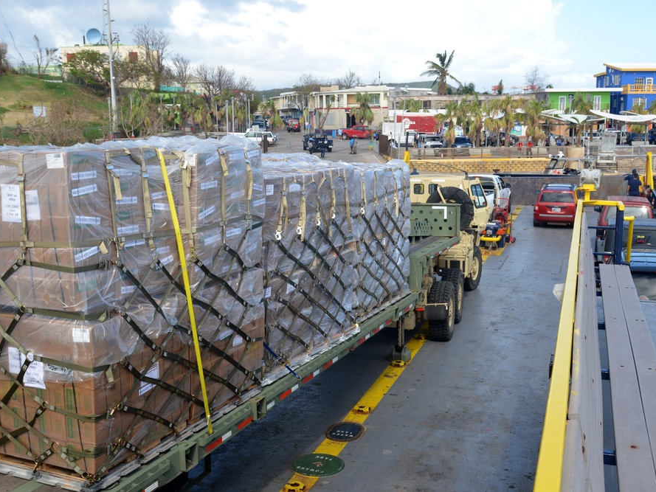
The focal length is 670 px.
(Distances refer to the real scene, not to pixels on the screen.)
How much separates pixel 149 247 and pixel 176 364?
93cm

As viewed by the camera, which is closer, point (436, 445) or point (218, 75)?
point (436, 445)

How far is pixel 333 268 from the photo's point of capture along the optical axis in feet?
24.4

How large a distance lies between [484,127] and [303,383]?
4767 cm

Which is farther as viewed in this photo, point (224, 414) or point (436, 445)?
point (436, 445)

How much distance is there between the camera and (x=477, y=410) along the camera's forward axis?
27.6ft

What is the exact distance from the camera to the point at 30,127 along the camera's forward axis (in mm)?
30387

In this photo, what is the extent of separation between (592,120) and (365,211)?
54018mm

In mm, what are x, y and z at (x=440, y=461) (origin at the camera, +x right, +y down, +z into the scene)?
(1178, 2266, 7077)

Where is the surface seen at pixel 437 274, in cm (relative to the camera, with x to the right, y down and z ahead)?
(214, 55, 1321)

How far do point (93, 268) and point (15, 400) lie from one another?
3.64 ft

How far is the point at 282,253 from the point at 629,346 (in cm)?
330

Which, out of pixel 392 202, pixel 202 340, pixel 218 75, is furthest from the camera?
pixel 218 75

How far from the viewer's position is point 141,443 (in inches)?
184

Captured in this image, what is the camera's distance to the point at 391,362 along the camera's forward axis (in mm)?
10166

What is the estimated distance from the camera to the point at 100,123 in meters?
48.5

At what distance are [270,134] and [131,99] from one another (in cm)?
1532

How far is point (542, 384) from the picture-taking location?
30.7 ft

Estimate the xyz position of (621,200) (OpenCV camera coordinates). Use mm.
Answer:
(7454, -1162, 17198)

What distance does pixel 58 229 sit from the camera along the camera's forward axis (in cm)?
413

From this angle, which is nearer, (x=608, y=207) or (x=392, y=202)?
(x=392, y=202)

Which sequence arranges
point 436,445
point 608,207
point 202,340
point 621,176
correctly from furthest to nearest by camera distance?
point 621,176 > point 608,207 > point 436,445 > point 202,340

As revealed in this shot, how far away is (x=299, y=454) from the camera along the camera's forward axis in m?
7.26
